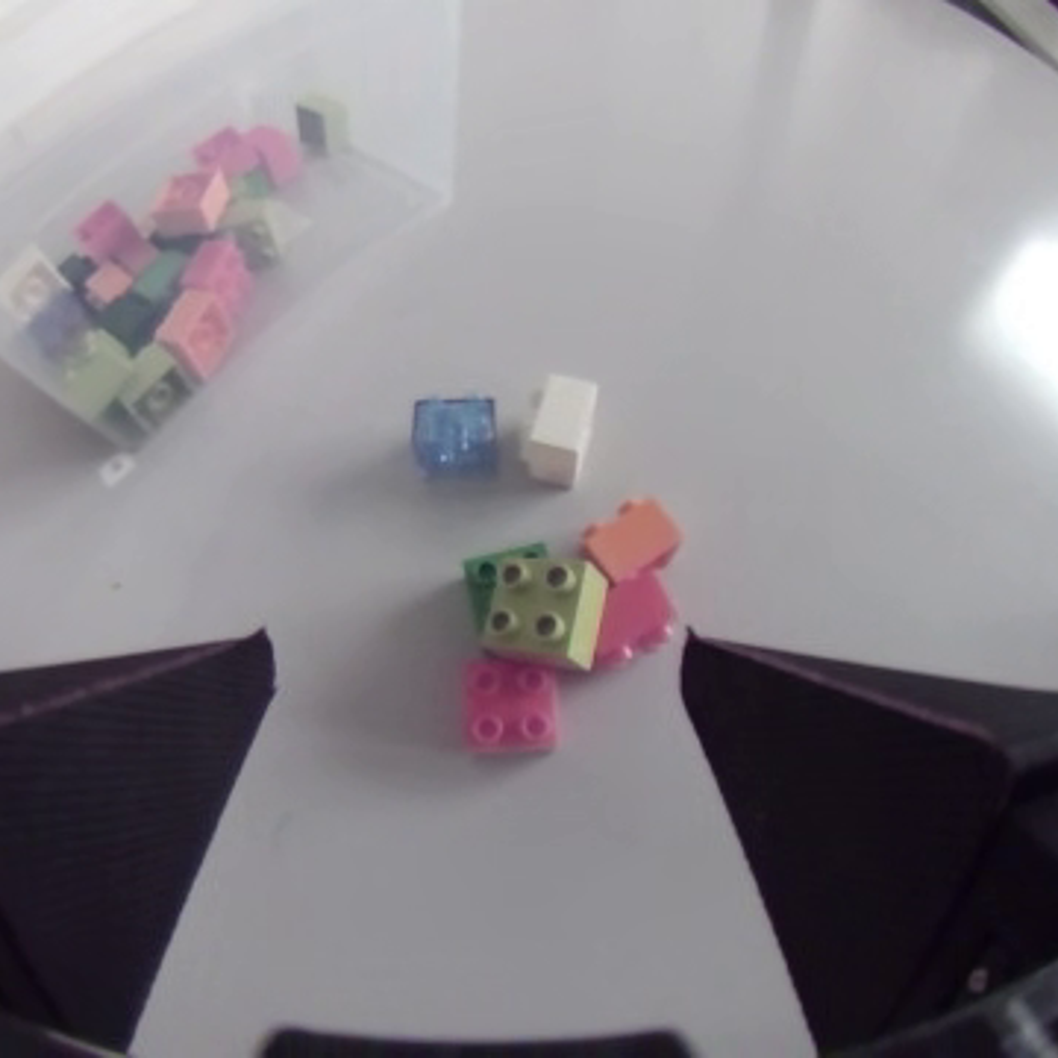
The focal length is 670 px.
1. Counting pixel columns from the left edge, does the container located at (245, 119) come after the middle column?
no
2. If the orange brick located at (630, 545) were packed so it is in the same image column as the translucent blue brick located at (454, 424), would that mean pushing it left?
yes
3. Which of the translucent blue brick located at (454, 424) or the orange brick located at (630, 545) could be slid left, as the camera sees it, without getting any closer to the other?
the translucent blue brick
